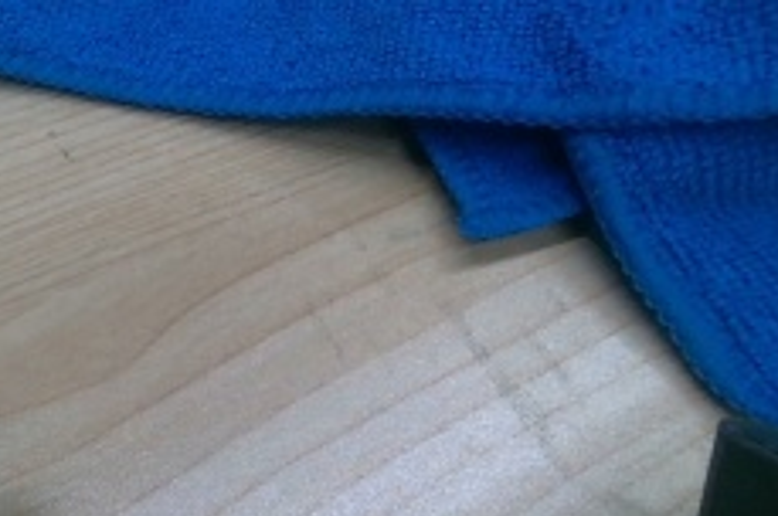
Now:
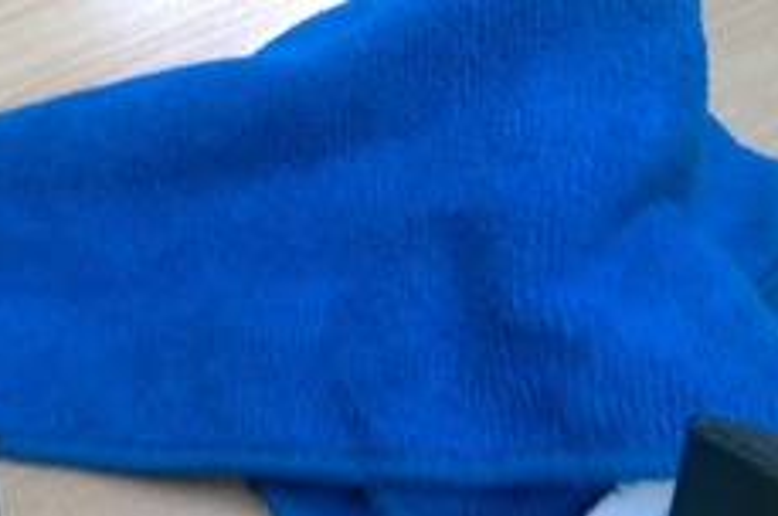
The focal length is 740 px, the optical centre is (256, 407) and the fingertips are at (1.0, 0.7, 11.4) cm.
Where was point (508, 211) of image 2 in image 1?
out of view
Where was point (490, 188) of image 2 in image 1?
out of view
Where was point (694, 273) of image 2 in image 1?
out of view
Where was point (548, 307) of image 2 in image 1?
out of view
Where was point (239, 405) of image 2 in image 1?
[415, 40]
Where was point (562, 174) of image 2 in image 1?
out of view
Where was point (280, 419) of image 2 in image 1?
[467, 54]
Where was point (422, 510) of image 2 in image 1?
[640, 165]
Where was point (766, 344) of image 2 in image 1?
out of view
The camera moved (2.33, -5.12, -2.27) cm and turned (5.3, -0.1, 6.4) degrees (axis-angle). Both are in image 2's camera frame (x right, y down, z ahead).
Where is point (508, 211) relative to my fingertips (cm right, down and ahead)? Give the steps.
Same point in image 1: out of view, so can't triangulate
Estimated depth: about 15.6 cm
Right of the camera = (x - centre x) * depth / focal length = (508 - 256) * 15.6 / 740 = 5.3 cm
Down from the camera = (y - centre y) * depth / focal length = (211 - 407) * 15.6 / 740 = -4.1 cm
From the fingertips = (right, down, depth) - fingertips = (5.3, -4.1, 15.6) - (1.0, 0.7, 11.4) = (4.3, -4.8, 4.2) cm
Between the fingers? no
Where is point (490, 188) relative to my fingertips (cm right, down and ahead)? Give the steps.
Same point in image 1: out of view, so can't triangulate
Estimated depth: about 15.9 cm
Right of the camera = (x - centre x) * depth / focal length = (490 - 256) * 15.9 / 740 = 5.0 cm
Down from the camera = (y - centre y) * depth / focal length = (188 - 407) * 15.9 / 740 = -4.7 cm
From the fingertips = (right, down, depth) - fingertips = (5.0, -4.7, 15.9) - (1.0, 0.7, 11.4) = (4.0, -5.4, 4.5) cm
Between the fingers? no
